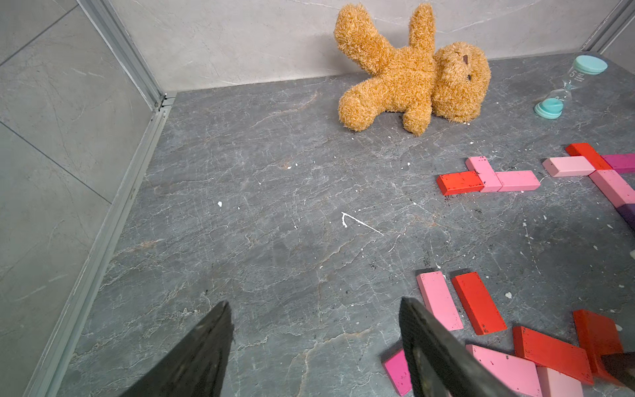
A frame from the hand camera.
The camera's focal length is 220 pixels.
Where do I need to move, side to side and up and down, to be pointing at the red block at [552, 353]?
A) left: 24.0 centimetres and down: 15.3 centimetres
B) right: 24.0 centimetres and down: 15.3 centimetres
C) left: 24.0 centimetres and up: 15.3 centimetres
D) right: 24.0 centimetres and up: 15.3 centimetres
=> B
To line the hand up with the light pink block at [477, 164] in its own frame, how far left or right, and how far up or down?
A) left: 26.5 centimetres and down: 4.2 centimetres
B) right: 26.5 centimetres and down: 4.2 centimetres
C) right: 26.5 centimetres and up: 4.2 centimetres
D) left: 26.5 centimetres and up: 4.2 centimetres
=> B
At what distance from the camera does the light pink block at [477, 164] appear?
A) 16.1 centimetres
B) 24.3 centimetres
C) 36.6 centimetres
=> C
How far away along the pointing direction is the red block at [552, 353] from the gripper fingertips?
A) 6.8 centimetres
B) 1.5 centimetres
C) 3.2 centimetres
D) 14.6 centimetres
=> A
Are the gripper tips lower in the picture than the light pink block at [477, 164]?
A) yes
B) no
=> A
